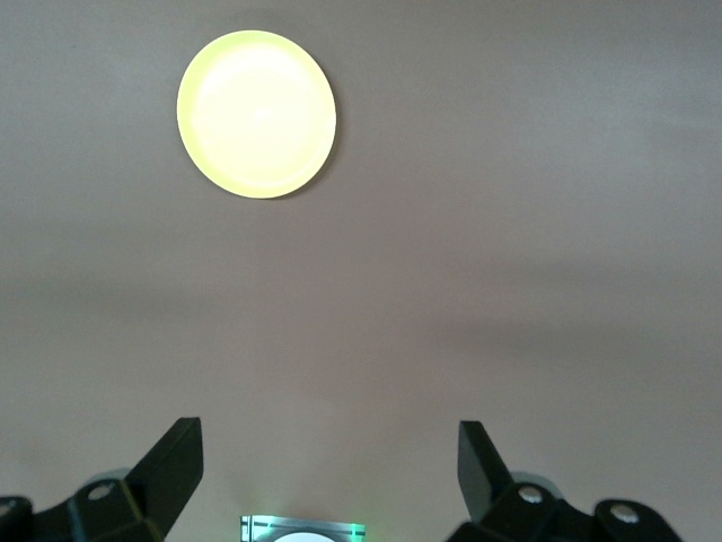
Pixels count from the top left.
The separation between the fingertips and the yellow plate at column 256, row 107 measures 449 millimeters.
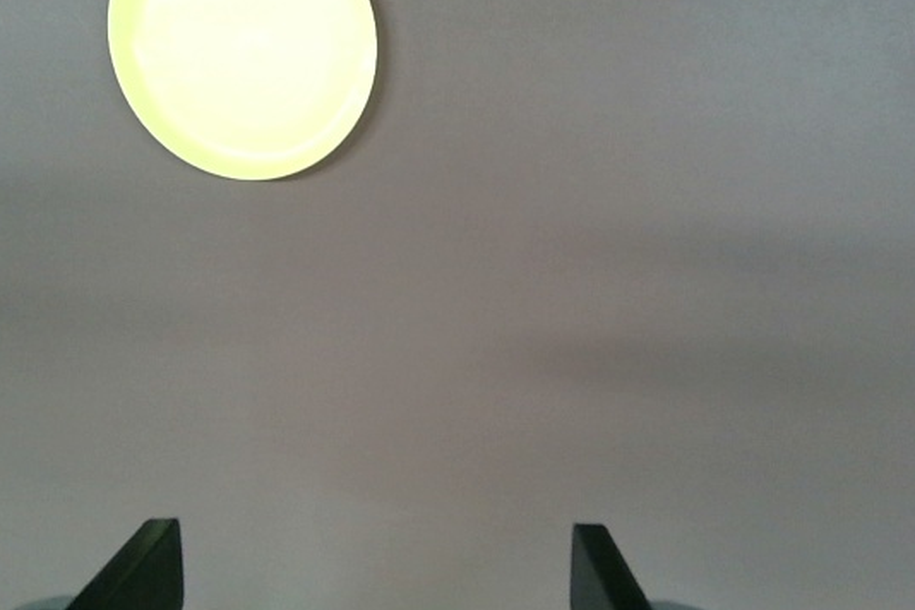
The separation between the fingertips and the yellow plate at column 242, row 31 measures 406 millimeters.
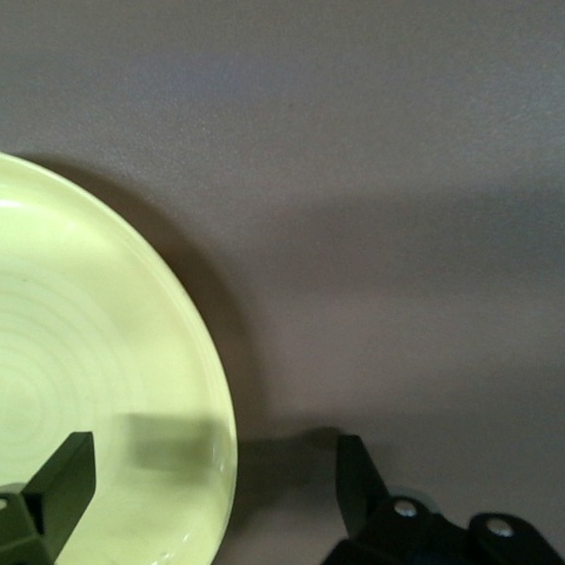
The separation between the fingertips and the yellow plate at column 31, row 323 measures 80 millimeters.
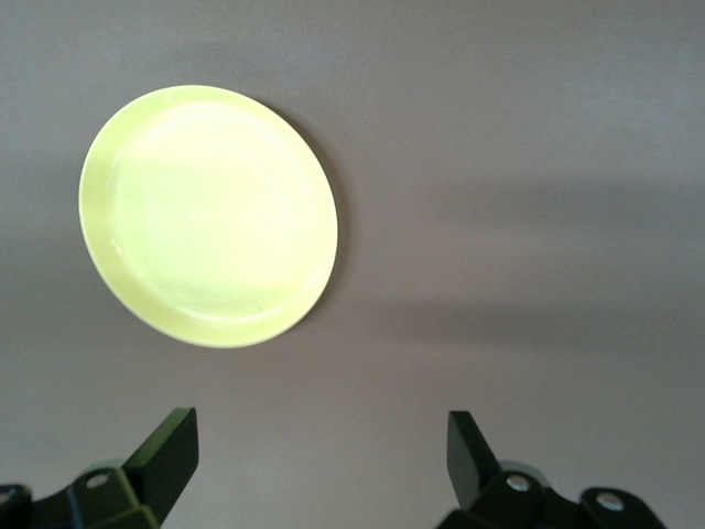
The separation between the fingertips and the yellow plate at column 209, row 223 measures 194 millimeters.
